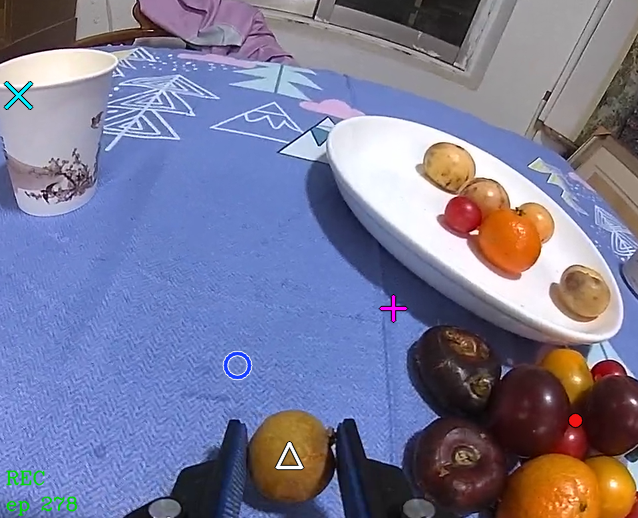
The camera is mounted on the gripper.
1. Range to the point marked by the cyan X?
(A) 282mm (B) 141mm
(B)
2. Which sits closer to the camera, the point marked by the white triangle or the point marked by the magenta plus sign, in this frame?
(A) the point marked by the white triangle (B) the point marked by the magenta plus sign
(A)
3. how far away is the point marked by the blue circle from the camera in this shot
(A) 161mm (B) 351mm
(A)
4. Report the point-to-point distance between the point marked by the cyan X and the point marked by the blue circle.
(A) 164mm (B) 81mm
(A)
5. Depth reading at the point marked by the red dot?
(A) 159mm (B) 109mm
(A)
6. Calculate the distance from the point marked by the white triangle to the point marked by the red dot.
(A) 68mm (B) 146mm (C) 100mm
(B)
